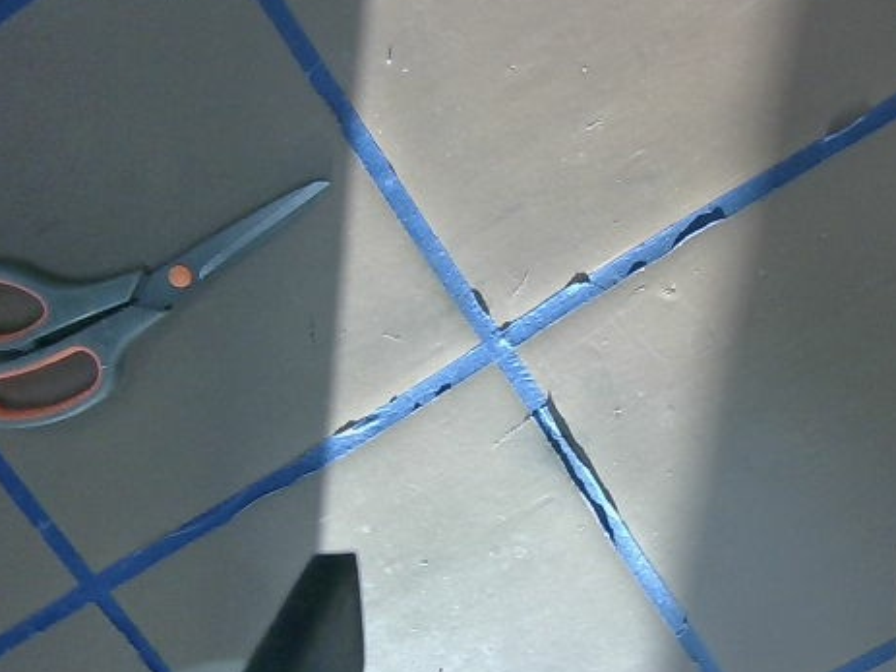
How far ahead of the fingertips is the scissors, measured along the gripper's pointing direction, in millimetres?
about 252 mm
